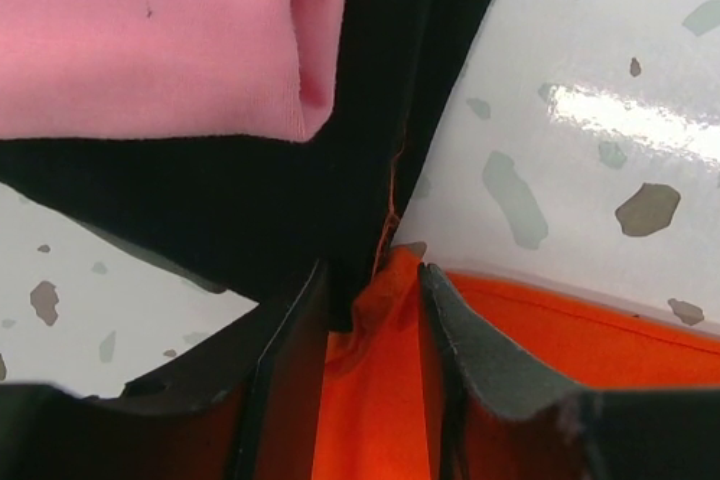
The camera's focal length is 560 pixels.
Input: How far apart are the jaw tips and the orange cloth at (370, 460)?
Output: Estimated at 81 millimeters.
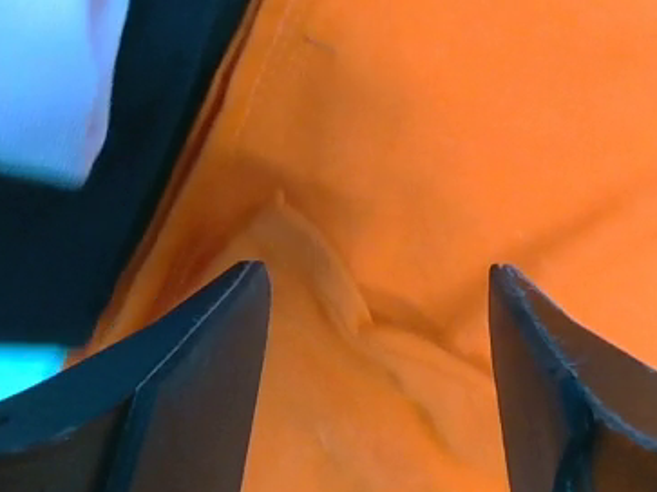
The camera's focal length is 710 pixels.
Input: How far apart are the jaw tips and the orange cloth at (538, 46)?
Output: Estimated at 104 millimeters.
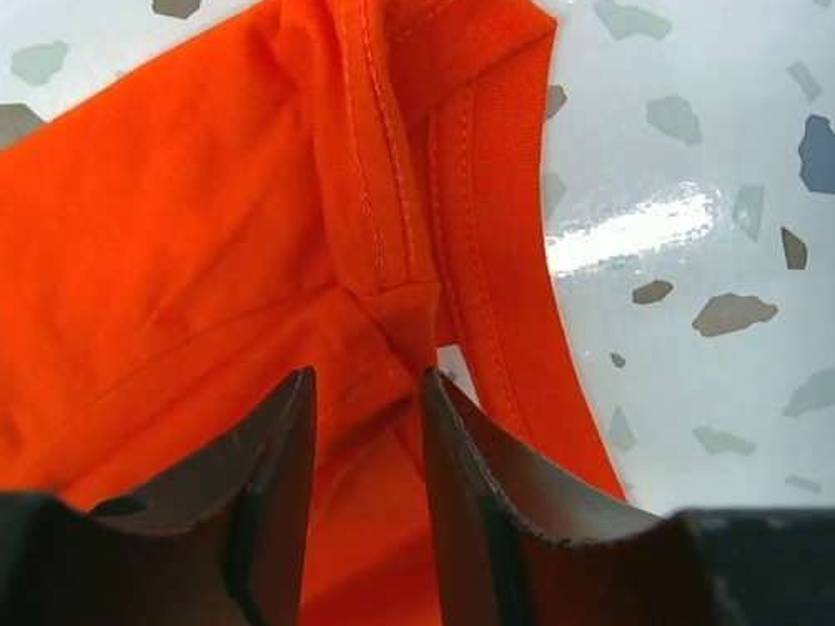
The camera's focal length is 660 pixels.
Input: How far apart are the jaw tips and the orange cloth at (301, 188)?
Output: Estimated at 52 millimeters.
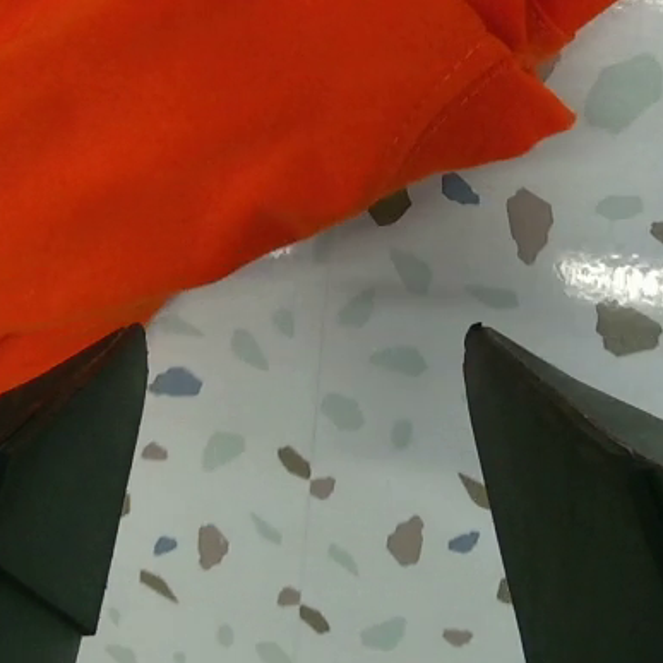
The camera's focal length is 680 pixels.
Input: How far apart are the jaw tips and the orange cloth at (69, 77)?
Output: Estimated at 83 millimeters.
